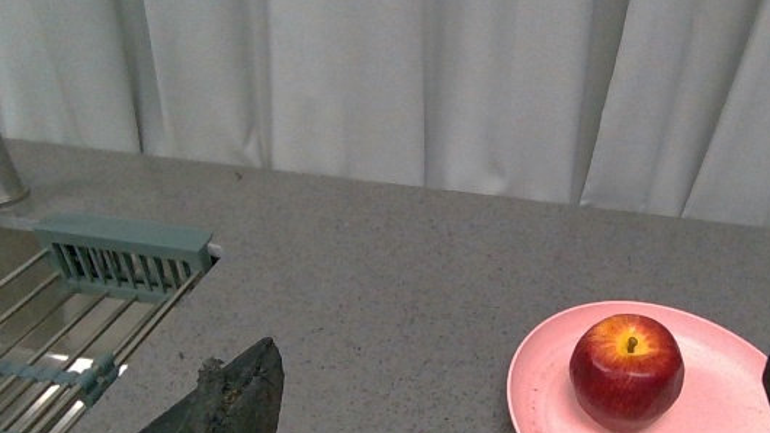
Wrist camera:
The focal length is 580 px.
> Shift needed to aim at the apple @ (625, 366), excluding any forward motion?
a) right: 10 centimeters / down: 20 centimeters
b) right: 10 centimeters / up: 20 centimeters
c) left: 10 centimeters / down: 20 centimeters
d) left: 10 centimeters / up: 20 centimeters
a
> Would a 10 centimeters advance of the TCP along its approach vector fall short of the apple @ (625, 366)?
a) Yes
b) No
a
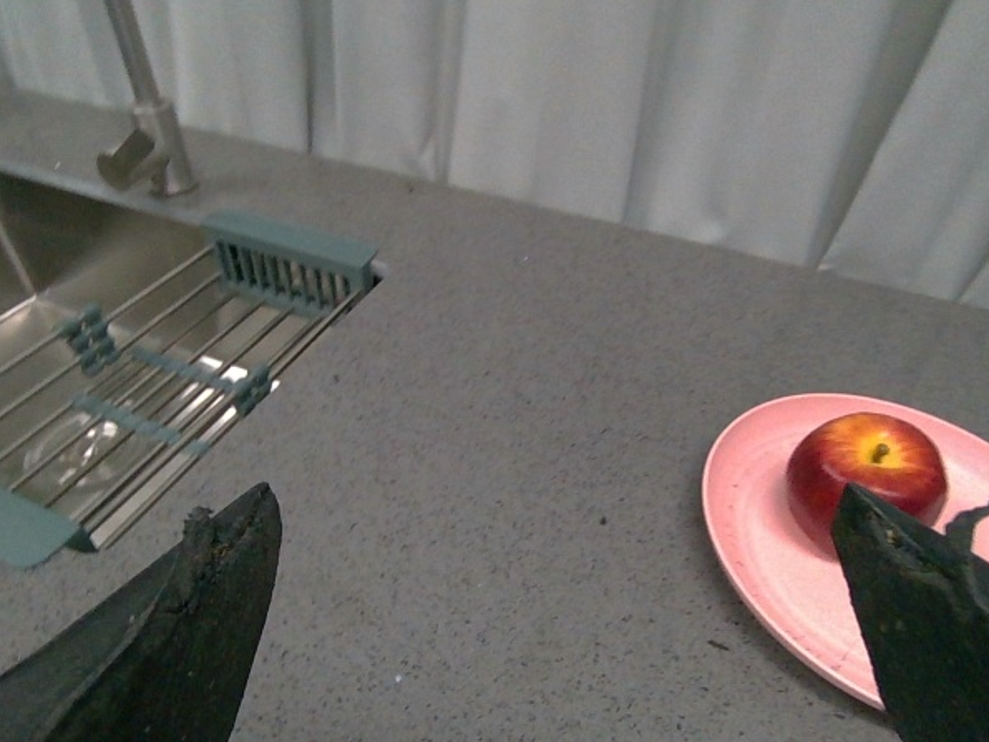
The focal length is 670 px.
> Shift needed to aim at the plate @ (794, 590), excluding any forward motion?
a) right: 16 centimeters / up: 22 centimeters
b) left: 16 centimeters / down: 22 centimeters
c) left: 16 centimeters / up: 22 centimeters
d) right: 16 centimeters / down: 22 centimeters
d
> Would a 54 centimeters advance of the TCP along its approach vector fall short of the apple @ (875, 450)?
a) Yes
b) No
b
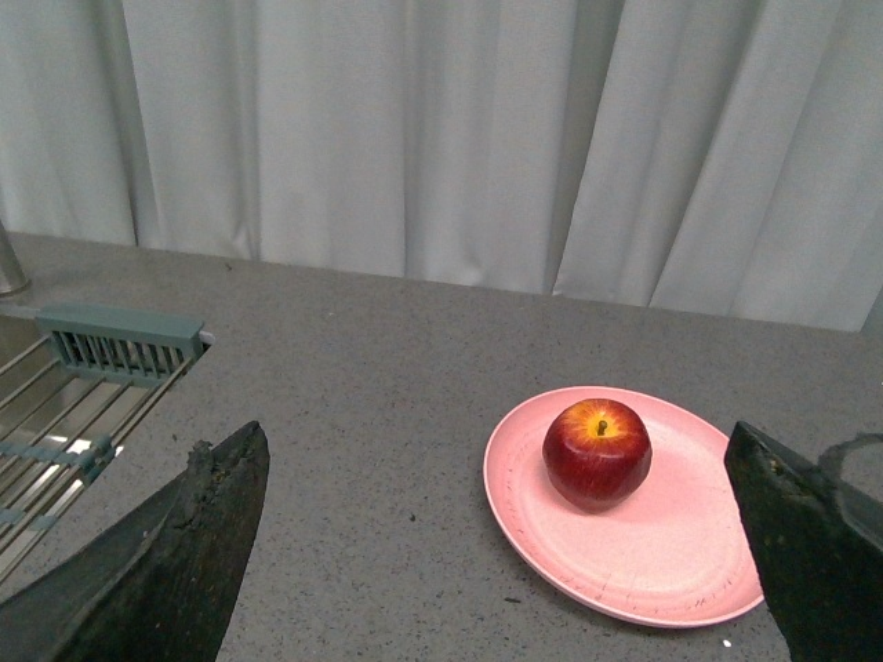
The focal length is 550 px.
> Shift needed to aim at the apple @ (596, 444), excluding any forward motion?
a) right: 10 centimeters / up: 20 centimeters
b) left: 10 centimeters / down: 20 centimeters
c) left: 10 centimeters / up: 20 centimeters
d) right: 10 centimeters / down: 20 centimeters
d
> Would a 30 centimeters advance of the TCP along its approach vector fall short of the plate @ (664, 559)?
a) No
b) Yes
a
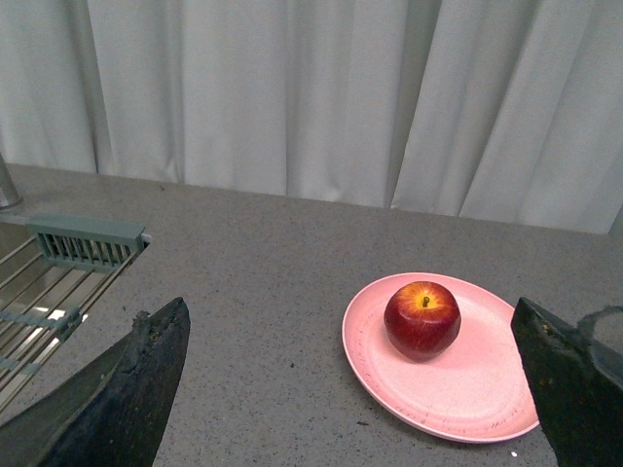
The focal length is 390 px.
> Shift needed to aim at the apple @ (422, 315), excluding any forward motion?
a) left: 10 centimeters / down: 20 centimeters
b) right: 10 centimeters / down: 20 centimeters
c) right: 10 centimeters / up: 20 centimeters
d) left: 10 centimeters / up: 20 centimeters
b
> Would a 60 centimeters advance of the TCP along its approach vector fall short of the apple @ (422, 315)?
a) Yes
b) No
b
